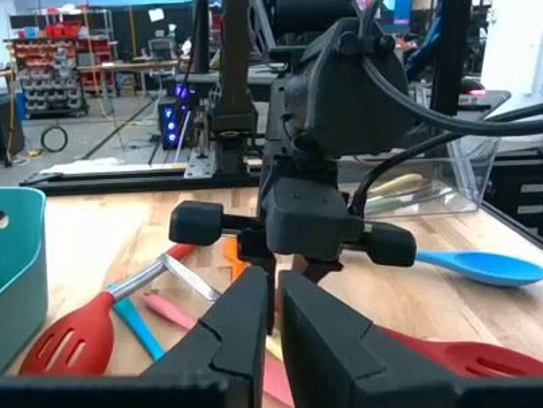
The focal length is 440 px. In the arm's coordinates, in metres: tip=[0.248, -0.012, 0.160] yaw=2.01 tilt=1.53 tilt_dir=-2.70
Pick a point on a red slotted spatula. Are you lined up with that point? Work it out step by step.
Red slotted spatula: pixel (70, 352)
Going straight down, the gripper lands: below the image
Gap right in the image ≈ -0.147 m
Gap up in the image ≈ 0.183 m
Image right, in the arm's axes = (cos(yaw), sin(yaw)) = (cos(2.01), sin(2.01)) = (-0.425, 0.905)
Image up, in the arm's axes = (-sin(yaw), cos(yaw)) = (-0.905, -0.425)
Move = gap right × image right + gap up × image up = -0.147 × (-0.425, 0.905) + 0.183 × (-0.905, -0.425) = (-0.103, -0.211) m
Goal = tip + move = (0.248, -0.012) + (-0.103, -0.211) = (0.145, -0.223) m
Length of the move = √((-0.103)² + (-0.211)²) = 0.235 m
Lined up (within 0.02 m)? 0.235 ≥ 0.02, so no
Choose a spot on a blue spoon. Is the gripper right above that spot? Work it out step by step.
Blue spoon: pixel (500, 271)
Going straight down, the gripper lands: below the image
Gap right in the image ≈ 0.266 m
Gap up in the image ≈ 0.305 m
Image right, in the arm's axes = (cos(yaw), sin(yaw)) = (cos(2.01), sin(2.01)) = (-0.425, 0.905)
Image up, in the arm's axes = (-sin(yaw), cos(yaw)) = (-0.905, -0.425)
Move = gap right × image right + gap up × image up = 0.266 × (-0.425, 0.905) + 0.305 × (-0.905, -0.425) = (-0.389, 0.111) m
Goal = tip + move = (0.248, -0.012) + (-0.389, 0.111) = (-0.141, 0.099) m
Length of the move = √((-0.389)² + 0.111²) = 0.405 m
Lined up (within 0.02 m)? 0.405 ≥ 0.02, so no
